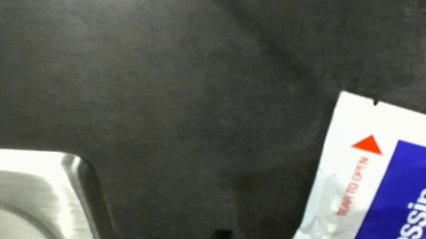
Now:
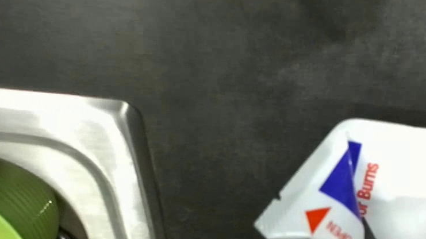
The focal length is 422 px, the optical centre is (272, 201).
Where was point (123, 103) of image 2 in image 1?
[74, 157]
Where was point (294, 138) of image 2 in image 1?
[266, 187]
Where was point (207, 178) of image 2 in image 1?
[173, 235]
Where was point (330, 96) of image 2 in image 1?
[303, 139]
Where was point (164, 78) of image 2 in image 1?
[116, 127]
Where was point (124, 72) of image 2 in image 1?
[71, 122]
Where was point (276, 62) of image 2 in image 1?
[239, 104]
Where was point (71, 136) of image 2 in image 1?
[15, 195]
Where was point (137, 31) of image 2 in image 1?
[81, 77]
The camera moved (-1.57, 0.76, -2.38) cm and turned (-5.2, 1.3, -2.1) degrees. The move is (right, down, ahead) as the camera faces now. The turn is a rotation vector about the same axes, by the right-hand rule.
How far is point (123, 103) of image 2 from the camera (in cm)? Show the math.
Same point in image 1: (74, 157)
Lens distortion: small
With the camera's turn undone = (74, 157) rotated by (5.2, -1.3, 2.1) degrees = (62, 109)
Disparity in x = 62 - 123 = -61 px
Pixels from centre = 62 - 272 = -210 px
Depth = (focal length · move right - pixels from centre · move ahead) / disparity = (422 · (-1.57) - (-210) · (-2.38)) / (-61) = (-662.54 - 499.8) / (-61) = -1162.34 / (-61) = 19.1 cm
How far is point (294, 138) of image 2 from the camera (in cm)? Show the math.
Same point in image 1: (266, 187)
Lens distortion: small
With the camera's turn undone = (266, 187) rotated by (5.2, -1.3, 2.1) degrees = (258, 148)
Disparity in x = 258 - 294 = -36 px
Pixels from centre = 258 - 272 = -14 px
Depth = (focal length · move right - pixels from centre · move ahead) / disparity = (422 · (-1.57) - (-14) · (-2.38)) / (-36) = (-662.54 - 33.32) / (-36) = -695.86 / (-36) = 19.3 cm
